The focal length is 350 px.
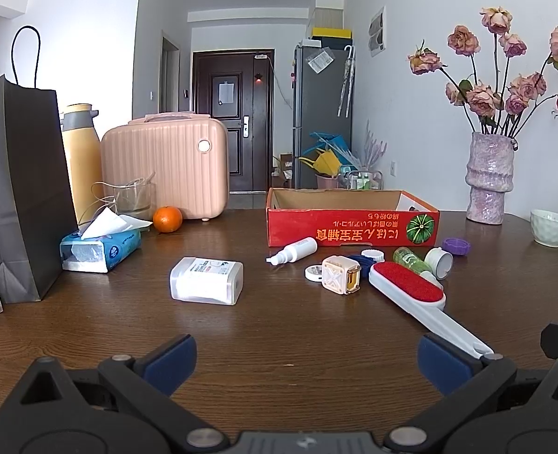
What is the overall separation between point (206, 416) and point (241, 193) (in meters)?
4.920

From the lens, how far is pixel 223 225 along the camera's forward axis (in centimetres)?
77.4

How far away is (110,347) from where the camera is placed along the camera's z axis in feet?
1.086

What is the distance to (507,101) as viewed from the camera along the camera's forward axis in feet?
2.152

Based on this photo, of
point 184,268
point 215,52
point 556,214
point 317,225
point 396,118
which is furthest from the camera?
point 215,52

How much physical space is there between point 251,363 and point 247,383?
0.029m

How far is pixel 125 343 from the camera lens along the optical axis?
343 millimetres

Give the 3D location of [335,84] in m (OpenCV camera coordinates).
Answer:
(0.519, -1.389, 3.153)

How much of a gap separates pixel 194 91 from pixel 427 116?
393.2 cm

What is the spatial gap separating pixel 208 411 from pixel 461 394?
0.240m

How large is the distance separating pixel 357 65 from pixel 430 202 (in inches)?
76.27

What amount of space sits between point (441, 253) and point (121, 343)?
1.468ft

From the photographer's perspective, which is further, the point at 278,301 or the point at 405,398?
the point at 278,301

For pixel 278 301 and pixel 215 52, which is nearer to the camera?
pixel 278 301

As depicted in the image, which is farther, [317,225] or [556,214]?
[556,214]

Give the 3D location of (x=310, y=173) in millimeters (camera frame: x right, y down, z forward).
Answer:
(297, -519, 3324)

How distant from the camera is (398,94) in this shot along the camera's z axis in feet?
6.617

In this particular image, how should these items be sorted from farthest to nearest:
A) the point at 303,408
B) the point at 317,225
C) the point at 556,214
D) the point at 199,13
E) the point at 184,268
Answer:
1. the point at 199,13
2. the point at 556,214
3. the point at 317,225
4. the point at 184,268
5. the point at 303,408

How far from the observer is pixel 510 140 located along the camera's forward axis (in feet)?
2.402

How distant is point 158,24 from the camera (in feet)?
10.065

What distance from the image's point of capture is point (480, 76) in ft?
3.653

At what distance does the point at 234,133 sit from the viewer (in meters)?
4.924

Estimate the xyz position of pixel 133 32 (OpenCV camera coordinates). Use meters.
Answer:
(-1.278, -1.688, 2.492)
